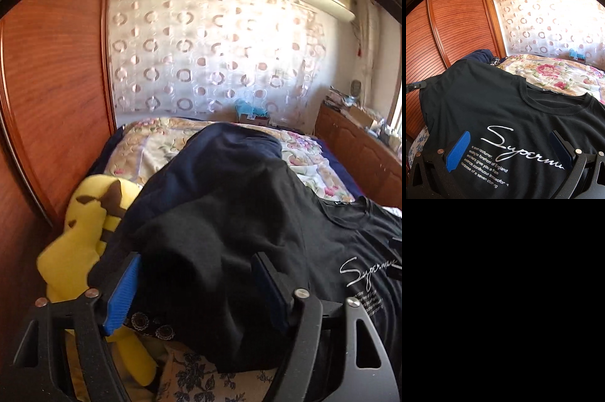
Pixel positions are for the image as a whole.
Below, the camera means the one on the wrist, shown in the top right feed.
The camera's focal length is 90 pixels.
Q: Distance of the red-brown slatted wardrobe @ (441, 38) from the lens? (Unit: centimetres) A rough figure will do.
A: 52 cm
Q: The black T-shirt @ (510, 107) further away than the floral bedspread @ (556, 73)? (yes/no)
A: No
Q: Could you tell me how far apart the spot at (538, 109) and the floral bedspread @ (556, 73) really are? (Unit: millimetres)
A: 705 mm
